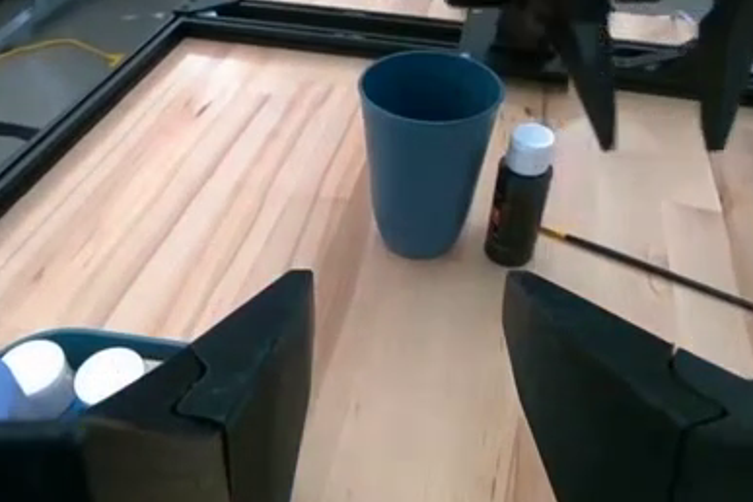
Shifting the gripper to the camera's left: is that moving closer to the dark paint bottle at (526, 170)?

no

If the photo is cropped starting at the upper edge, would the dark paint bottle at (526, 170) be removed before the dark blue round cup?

no

